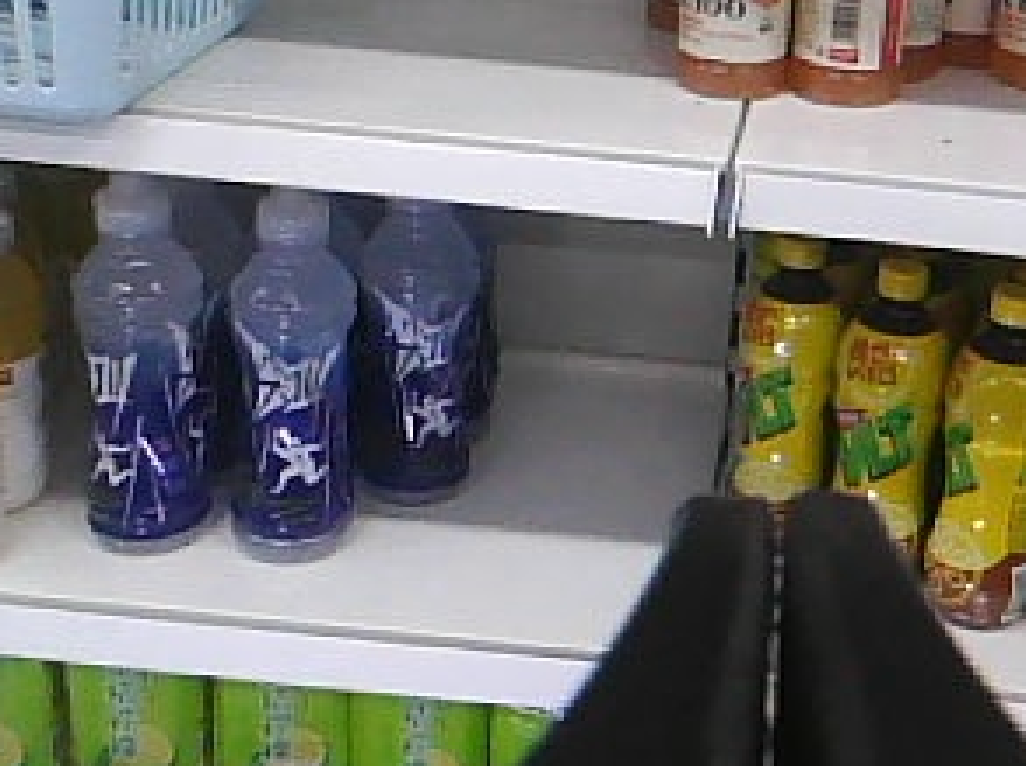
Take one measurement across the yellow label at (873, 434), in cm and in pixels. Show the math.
True span ≈ 5.4 cm
Edges: (839, 429), (929, 443)
Apparent span = √((929 - 839)² + (443 - 429)²) = 91 px
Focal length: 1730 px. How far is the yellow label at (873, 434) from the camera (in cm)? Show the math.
Distance from the camera = focal length × true span / apparent span = 1730 × 5.4 / 91 = 102.7 cm
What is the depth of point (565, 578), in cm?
105.1
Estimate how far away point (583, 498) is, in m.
1.135
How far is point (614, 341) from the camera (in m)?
1.315
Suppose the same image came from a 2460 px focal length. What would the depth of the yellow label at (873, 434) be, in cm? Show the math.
Distance from the camera = focal length × true span / apparent span = 2460 × 5.4 / 91 = 146.0 cm
